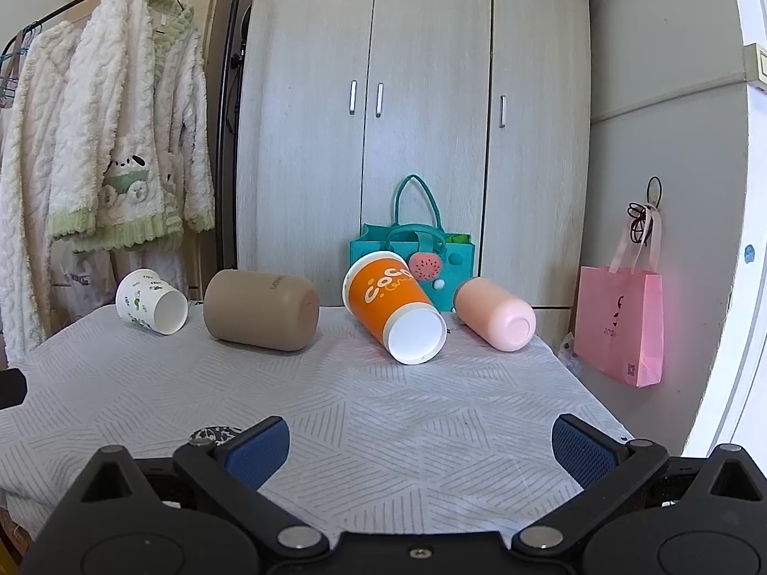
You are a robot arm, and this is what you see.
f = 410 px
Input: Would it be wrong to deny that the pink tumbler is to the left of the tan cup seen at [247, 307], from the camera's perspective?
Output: no
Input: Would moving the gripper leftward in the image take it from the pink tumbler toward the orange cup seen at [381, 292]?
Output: yes
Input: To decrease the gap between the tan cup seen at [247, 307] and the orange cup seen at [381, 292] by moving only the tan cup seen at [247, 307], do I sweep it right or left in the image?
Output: right
